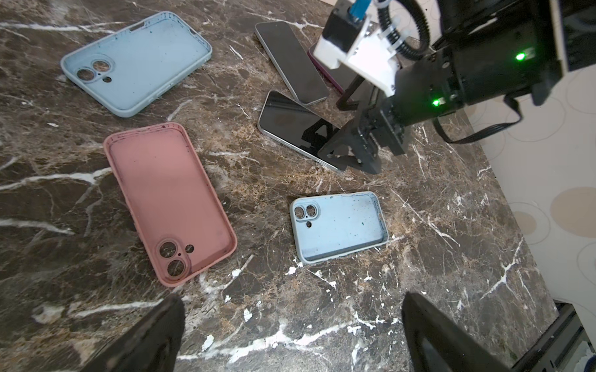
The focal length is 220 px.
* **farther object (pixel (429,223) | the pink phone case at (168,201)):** pixel (429,223)
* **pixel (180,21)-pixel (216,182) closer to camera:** pixel (216,182)
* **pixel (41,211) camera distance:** 17.6 centimeters
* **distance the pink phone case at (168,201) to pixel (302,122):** 20.2 centimeters
